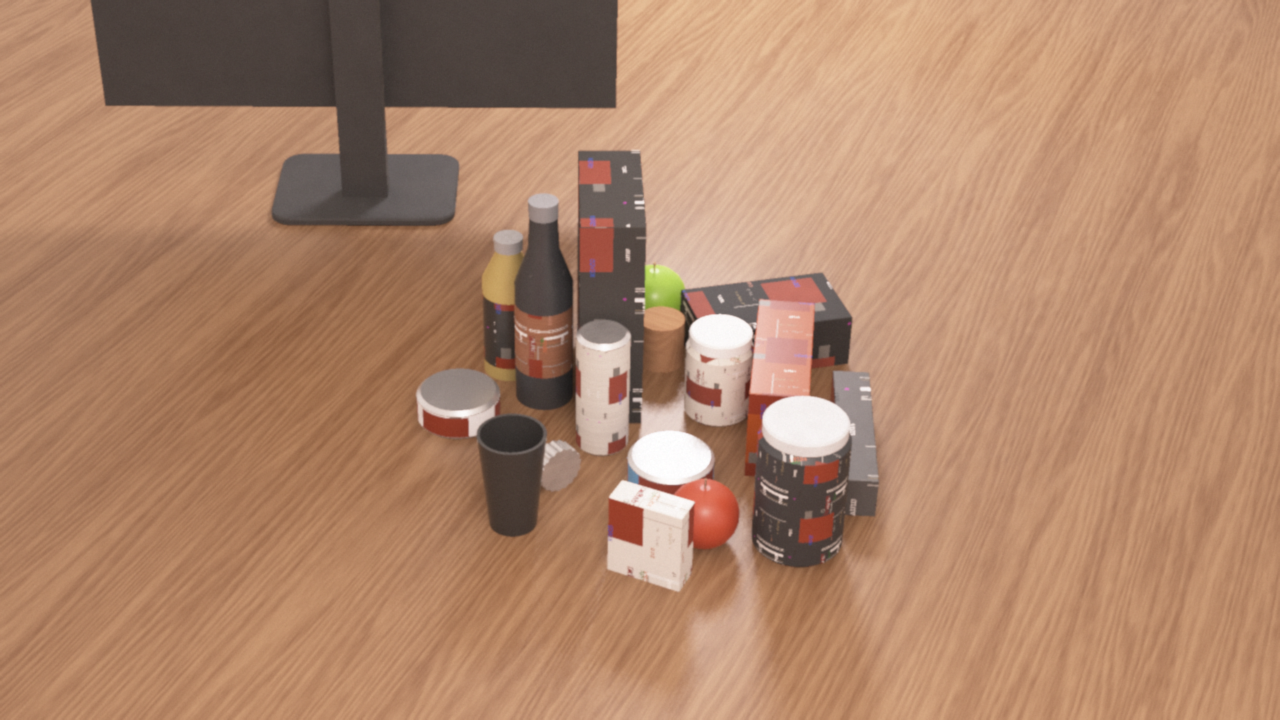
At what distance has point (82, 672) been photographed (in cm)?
170.3

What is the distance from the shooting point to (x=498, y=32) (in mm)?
2312

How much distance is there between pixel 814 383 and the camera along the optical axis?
2.10 metres

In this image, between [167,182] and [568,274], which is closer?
[568,274]

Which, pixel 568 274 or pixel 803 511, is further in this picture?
pixel 568 274

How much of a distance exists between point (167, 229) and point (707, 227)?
0.64 meters

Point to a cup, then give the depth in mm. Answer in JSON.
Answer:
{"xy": [512, 471], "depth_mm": 1819}

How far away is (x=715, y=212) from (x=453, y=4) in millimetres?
403

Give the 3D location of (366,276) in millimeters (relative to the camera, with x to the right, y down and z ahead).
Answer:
(-314, -96, 2261)

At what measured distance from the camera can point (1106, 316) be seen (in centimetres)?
222.4

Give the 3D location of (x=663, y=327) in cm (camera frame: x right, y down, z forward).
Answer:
(2.5, -3.4, 208.5)

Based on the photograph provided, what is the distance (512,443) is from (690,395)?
23.0cm

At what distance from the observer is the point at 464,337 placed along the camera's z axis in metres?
2.16

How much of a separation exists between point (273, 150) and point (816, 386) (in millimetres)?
832

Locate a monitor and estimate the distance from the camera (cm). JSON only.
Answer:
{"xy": [360, 80], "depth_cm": 231.1}

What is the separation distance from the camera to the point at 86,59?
2727mm

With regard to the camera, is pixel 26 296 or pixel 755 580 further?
pixel 26 296

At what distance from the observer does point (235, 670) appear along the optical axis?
5.607 feet

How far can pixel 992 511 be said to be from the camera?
75.58 inches
